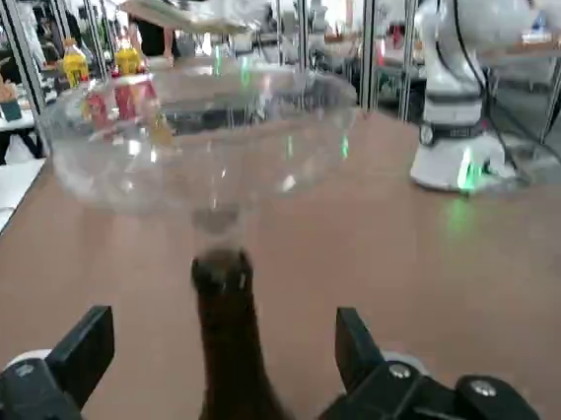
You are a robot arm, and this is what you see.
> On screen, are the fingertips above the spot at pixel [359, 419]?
yes
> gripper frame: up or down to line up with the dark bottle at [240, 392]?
down
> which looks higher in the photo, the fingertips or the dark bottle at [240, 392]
the fingertips
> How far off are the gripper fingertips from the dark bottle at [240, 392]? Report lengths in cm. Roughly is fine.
around 8 centimeters
